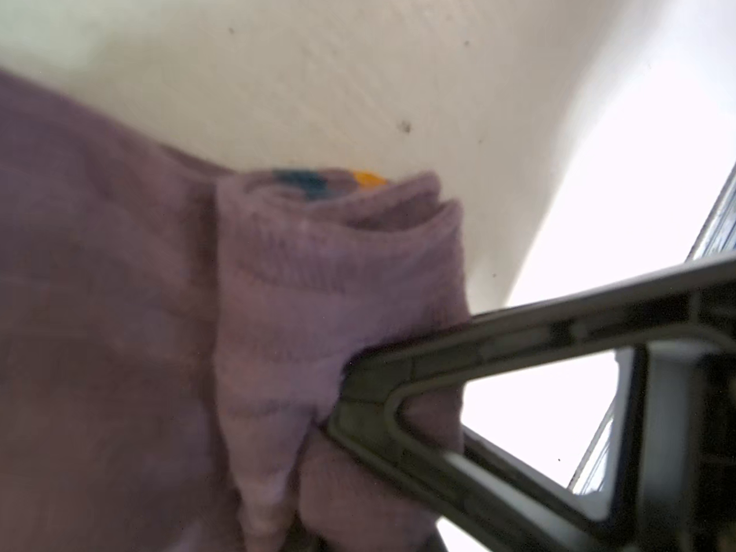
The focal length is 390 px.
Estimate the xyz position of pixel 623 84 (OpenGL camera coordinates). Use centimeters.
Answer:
(9.3, 6.4, -14.5)

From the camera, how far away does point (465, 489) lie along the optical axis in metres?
0.069

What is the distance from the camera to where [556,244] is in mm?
148

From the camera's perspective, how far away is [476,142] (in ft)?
0.361

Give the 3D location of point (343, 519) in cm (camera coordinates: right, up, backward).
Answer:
(-0.5, -4.4, -7.2)

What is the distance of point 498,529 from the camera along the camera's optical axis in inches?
2.60

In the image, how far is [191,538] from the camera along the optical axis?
0.087m

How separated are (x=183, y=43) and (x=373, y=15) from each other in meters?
0.039

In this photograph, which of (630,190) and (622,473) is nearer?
(622,473)

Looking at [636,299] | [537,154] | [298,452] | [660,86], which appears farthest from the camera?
[660,86]

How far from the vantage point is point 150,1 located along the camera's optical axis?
0.203ft

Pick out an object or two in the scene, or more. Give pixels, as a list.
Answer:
- purple ribbed sock [326, 289]

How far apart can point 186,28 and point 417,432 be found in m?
0.079

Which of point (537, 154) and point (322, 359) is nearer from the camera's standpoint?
point (322, 359)

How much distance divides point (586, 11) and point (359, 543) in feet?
0.488

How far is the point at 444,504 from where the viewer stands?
6.8 cm

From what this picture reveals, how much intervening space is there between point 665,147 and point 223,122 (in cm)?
19.4

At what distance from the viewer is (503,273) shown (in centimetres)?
13.4
